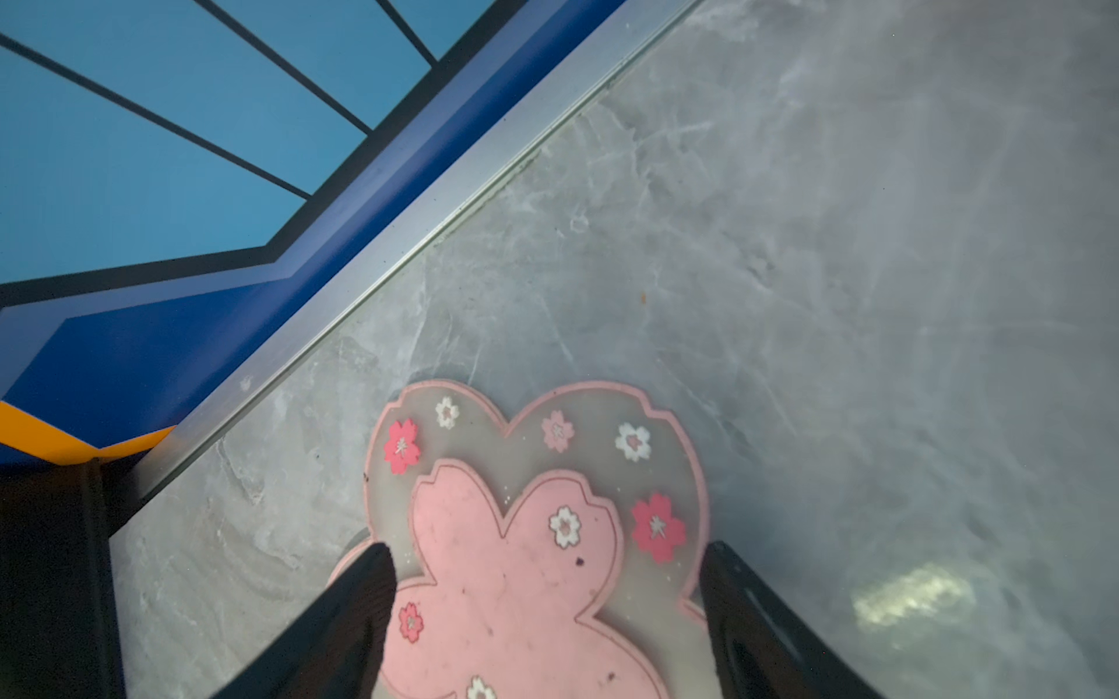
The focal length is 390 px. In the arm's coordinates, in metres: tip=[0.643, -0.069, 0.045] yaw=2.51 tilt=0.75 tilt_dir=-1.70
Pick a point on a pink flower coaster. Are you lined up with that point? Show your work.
Pink flower coaster: at (545, 590)
Where the gripper would land if lowered straight down: (575, 533)
Offset right in the image ≈ -0.010 m
Offset up in the image ≈ -0.016 m
Image right, in the arm's axes = (cos(yaw), sin(yaw)) = (cos(2.51), sin(2.51)) = (-0.807, 0.590)
Image up, in the arm's axes = (-sin(yaw), cos(yaw)) = (-0.590, -0.807)
Move = offset right × image right + offset up × image up = -0.010 × (-0.807, 0.590) + (-0.016) × (-0.590, -0.807) = (0.018, 0.007) m
Goal = tip + move = (0.643, -0.069) + (0.018, 0.007) = (0.661, -0.062) m
Distance to move = √(0.018² + 0.007²) = 0.019 m
Lined up (within 0.02 m)? 0.019 < 0.02, so yes
